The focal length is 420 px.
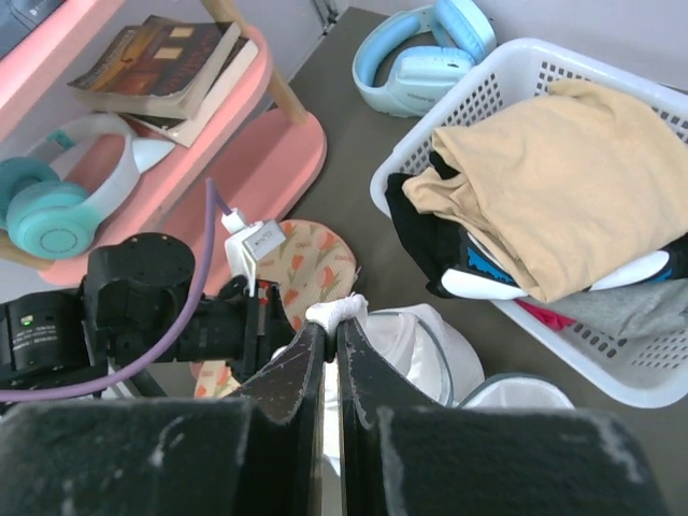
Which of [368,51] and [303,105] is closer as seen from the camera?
[368,51]

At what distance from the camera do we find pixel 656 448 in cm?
39.1

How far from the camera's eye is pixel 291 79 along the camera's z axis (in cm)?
75.7

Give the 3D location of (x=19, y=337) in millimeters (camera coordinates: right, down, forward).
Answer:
(-222, 52, 285)

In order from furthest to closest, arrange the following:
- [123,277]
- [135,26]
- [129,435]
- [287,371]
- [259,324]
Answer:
1. [135,26]
2. [259,324]
3. [123,277]
4. [287,371]
5. [129,435]

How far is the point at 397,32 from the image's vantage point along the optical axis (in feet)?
2.164

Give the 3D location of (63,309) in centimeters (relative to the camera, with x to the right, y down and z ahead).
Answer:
(-20.9, 3.5, 31.1)

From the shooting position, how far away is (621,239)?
0.367 m

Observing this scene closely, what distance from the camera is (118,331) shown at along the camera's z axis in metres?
0.312

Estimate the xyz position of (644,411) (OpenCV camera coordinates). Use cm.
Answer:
(29.2, 14.5, 40.4)

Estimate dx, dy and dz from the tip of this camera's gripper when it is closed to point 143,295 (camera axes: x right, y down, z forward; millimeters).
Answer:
(-138, 4, 148)

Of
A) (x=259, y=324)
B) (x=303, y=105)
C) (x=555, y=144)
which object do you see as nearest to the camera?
(x=259, y=324)

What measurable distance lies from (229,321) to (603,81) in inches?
17.62

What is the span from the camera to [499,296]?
37.7cm

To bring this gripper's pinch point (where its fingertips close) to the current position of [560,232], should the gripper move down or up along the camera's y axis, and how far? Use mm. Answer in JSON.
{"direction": "up", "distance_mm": 46}

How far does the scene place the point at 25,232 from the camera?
0.421 metres

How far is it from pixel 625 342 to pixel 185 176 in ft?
1.644

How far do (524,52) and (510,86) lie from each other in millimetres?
40

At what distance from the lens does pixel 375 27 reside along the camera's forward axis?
0.720 metres

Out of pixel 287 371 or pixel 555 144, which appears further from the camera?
pixel 555 144

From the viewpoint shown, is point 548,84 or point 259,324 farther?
point 548,84

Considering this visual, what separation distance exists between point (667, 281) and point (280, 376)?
44.6 centimetres

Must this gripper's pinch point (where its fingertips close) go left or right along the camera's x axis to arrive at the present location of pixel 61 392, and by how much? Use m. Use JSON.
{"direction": "left", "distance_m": 0.182}

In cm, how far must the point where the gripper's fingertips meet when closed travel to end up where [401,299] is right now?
39.0

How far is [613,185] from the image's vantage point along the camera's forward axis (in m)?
0.392

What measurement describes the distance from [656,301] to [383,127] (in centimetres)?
41.5

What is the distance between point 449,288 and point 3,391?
0.344 meters
